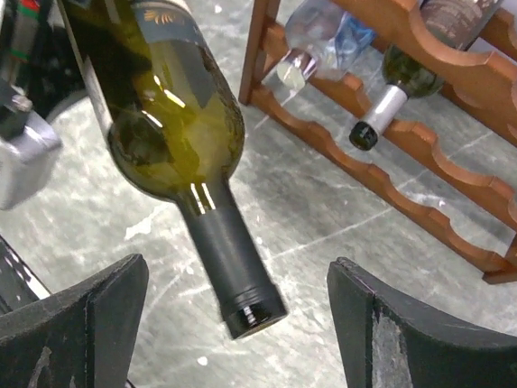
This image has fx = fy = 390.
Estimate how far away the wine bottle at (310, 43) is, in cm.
38.5
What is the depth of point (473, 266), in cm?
53.2
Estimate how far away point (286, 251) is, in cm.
50.5
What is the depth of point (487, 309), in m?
0.518
